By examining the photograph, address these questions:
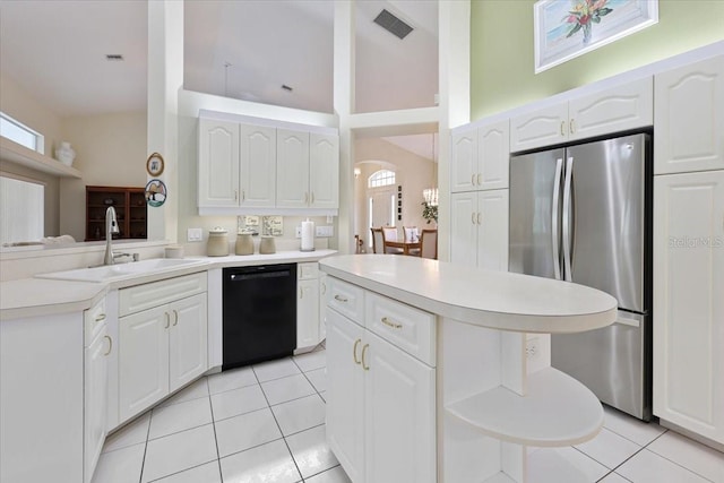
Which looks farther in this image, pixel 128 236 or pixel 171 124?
pixel 128 236

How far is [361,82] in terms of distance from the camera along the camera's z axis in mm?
5148

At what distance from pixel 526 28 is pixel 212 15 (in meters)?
3.60

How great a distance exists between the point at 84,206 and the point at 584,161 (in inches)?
296

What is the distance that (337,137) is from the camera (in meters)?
3.41

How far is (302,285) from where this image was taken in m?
2.87

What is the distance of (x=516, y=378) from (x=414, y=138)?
7478 mm

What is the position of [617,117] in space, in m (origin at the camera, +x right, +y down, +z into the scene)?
(1.57, -0.77, 1.95)

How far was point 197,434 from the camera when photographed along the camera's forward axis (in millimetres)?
1800

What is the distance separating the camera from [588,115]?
208cm

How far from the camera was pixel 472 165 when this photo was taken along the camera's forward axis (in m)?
2.89

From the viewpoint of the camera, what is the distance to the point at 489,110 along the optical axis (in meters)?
3.29

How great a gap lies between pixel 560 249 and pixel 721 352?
889mm

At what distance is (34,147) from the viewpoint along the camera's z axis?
4.69 m

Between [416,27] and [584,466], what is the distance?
4310 mm

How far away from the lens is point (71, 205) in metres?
5.72

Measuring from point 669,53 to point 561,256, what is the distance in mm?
1457

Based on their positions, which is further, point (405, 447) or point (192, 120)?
point (192, 120)

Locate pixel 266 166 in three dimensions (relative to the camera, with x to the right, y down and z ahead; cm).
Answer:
(-92, -72, 306)

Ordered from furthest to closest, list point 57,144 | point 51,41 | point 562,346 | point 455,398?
1. point 57,144
2. point 51,41
3. point 562,346
4. point 455,398

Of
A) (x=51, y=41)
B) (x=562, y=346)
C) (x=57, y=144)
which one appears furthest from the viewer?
(x=57, y=144)

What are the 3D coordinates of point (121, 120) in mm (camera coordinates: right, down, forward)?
(-4631, -2332, 6113)

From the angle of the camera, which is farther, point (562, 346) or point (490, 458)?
point (562, 346)
